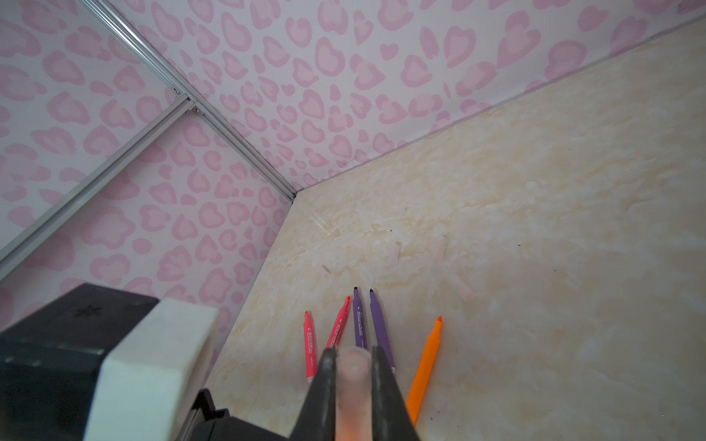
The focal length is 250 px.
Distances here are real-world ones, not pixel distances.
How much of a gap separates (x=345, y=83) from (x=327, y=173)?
28.6cm

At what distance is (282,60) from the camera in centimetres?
57.9

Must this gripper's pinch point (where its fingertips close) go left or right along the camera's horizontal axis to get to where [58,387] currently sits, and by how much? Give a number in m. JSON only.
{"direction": "left", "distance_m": 0.072}

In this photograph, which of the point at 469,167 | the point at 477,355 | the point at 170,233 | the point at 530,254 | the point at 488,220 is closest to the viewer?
the point at 477,355

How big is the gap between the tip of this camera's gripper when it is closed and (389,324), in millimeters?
287

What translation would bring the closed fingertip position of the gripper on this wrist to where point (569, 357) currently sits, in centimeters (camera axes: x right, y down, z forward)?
(20.4, 6.8, 13.4)

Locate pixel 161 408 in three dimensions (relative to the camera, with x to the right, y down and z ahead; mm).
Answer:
(-52, 48, 67)

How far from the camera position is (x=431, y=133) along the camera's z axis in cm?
57.8

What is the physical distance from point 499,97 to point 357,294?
0.467m

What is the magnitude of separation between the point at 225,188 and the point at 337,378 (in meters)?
0.790

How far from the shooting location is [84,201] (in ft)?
1.608

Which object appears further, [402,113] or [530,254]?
[402,113]

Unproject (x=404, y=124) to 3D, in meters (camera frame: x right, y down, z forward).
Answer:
(0.133, -0.225, 0.613)

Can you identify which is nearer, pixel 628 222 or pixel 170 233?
pixel 628 222

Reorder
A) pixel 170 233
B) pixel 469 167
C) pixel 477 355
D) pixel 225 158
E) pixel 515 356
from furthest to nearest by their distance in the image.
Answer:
1. pixel 225 158
2. pixel 170 233
3. pixel 469 167
4. pixel 477 355
5. pixel 515 356

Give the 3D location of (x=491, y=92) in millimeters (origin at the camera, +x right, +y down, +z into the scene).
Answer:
(291, -249, 510)

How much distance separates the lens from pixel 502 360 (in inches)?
10.15

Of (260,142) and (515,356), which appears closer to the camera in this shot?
(515,356)

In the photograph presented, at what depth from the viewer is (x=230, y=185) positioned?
766 millimetres

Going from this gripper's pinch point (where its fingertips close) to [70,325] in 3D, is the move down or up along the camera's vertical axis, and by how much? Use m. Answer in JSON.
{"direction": "up", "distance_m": 0.024}

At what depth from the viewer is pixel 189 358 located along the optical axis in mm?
72

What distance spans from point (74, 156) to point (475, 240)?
31.17 inches

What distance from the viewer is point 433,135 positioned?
56.4 centimetres

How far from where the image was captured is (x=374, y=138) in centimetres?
66.6

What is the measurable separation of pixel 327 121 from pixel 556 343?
62.1cm

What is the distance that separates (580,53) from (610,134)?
202mm

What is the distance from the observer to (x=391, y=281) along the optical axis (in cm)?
40.2
